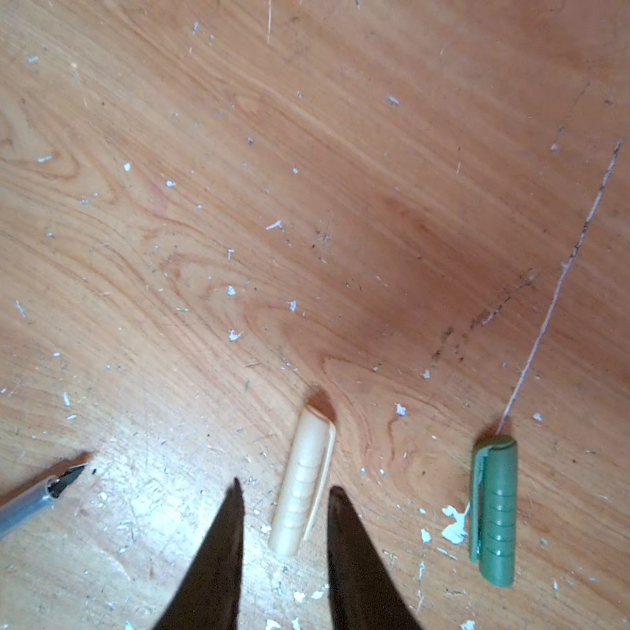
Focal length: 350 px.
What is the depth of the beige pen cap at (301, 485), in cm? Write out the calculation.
Actual span ≈ 6.5 cm
Edge pixels: (282, 559), (322, 411)
Span in the image = √((322 - 282)² + (559 - 411)²) = 153 px
Depth = focal length × actual span / span in the image = 350 × 6.5 / 153 = 14.9 cm
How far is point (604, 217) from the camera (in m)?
0.157
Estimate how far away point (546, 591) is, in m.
0.164
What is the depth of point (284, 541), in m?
0.157
